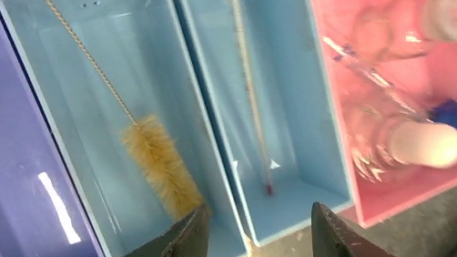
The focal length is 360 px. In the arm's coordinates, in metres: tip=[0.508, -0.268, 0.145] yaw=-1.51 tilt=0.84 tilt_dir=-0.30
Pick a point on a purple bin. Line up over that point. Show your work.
Purple bin: pixel (31, 237)
Spot straight below the gripper: (220, 186)
Error right in the image ≈ -0.111 m
Error up in the image ≈ -0.036 m
Image right, in the arm's axes = (cos(yaw), sin(yaw)) = (cos(-1.51), sin(-1.51)) = (0.061, -0.998)
Image up, in the arm's axes = (-sin(yaw), cos(yaw)) = (0.998, 0.061)
Move = error right · image right + error up · image up = -0.111 · (0.061, -0.998) + (-0.036) · (0.998, 0.061) = (-0.043, 0.109) m
New position = tip + move = (0.508, -0.268) + (-0.043, 0.109) = (0.465, -0.159) m
Distance to move = √((-0.043)² + 0.109²) = 0.117 m
Lined up before moving (within 0.02 m)? 0.117 ≥ 0.02, so no
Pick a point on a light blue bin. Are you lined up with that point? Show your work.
Light blue bin: pixel (299, 124)
Spot straight below the gripper: (220, 186)
Error right in the image ≈ 0.071 m
Error up in the image ≈ 0.036 m
Image right, in the arm's axes = (cos(yaw), sin(yaw)) = (cos(-1.51), sin(-1.51)) = (0.061, -0.998)
Image up, in the arm's axes = (-sin(yaw), cos(yaw)) = (0.998, 0.061)
Move = error right · image right + error up · image up = 0.071 · (0.061, -0.998) + 0.036 · (0.998, 0.061) = (0.040, -0.069) m
New position = tip + move = (0.508, -0.268) + (0.040, -0.069) = (0.548, -0.337) m
Distance to move = √(0.040² + (-0.069)²) = 0.080 m
Lined up (within 0.02 m)? 0.080 ≥ 0.02, so no
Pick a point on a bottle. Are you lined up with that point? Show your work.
Bottle: pixel (405, 28)
Spot straight below the gripper: (220, 186)
Error right in the image ≈ 0.135 m
Error up in the image ≈ 0.102 m
Image right, in the arm's axes = (cos(yaw), sin(yaw)) = (cos(-1.51), sin(-1.51)) = (0.061, -0.998)
Image up, in the arm's axes = (-sin(yaw), cos(yaw)) = (0.998, 0.061)
Move = error right · image right + error up · image up = 0.135 · (0.061, -0.998) + 0.102 · (0.998, 0.061) = (0.110, -0.129) m
New position = tip + move = (0.508, -0.268) + (0.110, -0.129) = (0.618, -0.397) m
Distance to move = √(0.110² + (-0.129)²) = 0.170 m
Lined up (within 0.02 m)? 0.170 ≥ 0.02, so no
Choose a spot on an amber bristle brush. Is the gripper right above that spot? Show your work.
Amber bristle brush: pixel (150, 146)
Spot straight below the gripper: (220, 186)
Error right in the image ≈ -0.037 m
Error up in the image ≈ 0.023 m
Image right, in the arm's axes = (cos(yaw), sin(yaw)) = (cos(-1.51), sin(-1.51)) = (0.061, -0.998)
Image up, in the arm's axes = (-sin(yaw), cos(yaw)) = (0.998, 0.061)
Move = error right · image right + error up · image up = -0.037 · (0.061, -0.998) + 0.023 · (0.998, 0.061) = (0.021, 0.038) m
New position = tip + move = (0.508, -0.268) + (0.021, 0.038) = (0.529, -0.230) m
Distance to move = √(0.021² + 0.038²) = 0.043 m
Lined up (within 0.02 m)? 0.043 ≥ 0.02, so no
